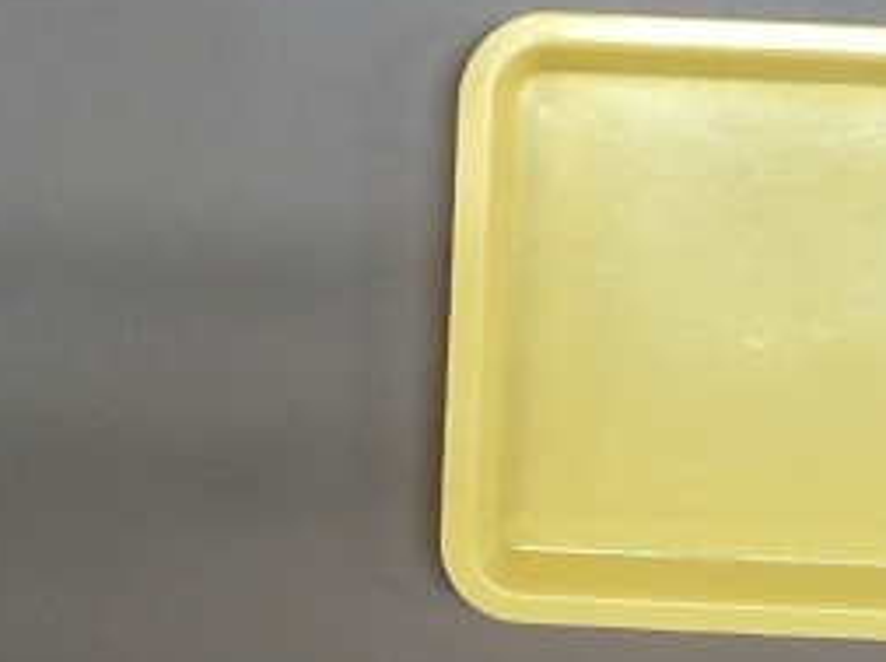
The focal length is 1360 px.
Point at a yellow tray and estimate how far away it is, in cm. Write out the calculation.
Location: (842, 323)
Edge pixels: (839, 636), (864, 31)
Size in the image = √((864 − 839)² + (636 − 31)²) = 606 px
True size ≈ 26.2 cm
Depth = focal length × true size ÷ size in the image = 1360 × 26.2 ÷ 606 = 58.8 cm
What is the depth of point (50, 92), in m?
0.591
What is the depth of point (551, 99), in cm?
58.6
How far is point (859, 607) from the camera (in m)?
0.598
